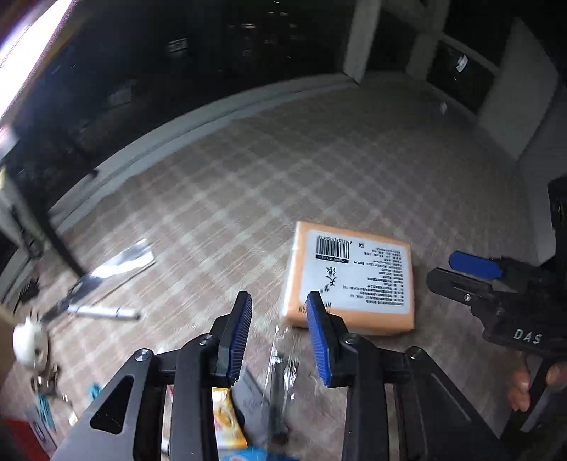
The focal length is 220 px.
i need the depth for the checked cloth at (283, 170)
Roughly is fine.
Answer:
29 centimeters.
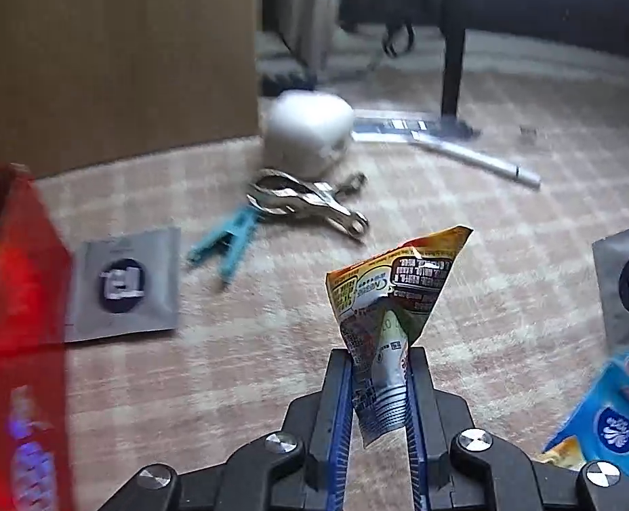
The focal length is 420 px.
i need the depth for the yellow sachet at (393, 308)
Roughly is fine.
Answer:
11 centimeters.
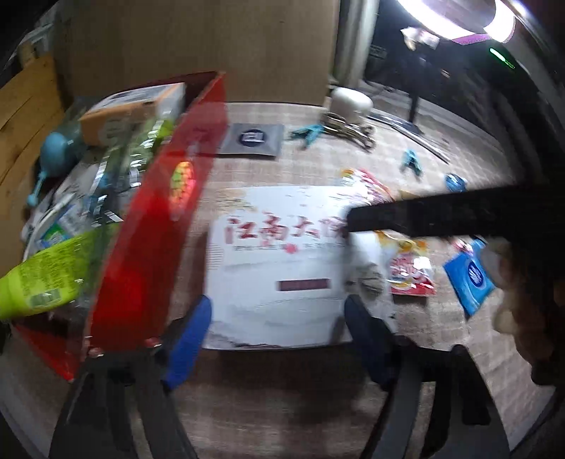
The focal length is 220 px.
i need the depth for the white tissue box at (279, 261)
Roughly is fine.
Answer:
14 centimeters.
